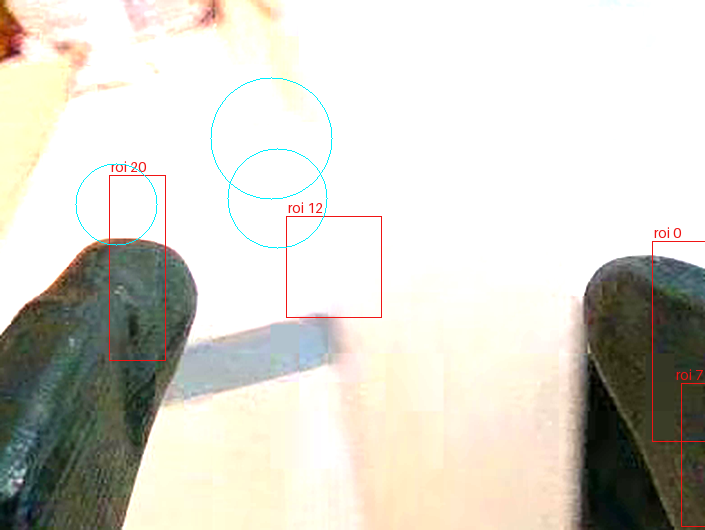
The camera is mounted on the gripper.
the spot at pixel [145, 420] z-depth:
0.09 meters
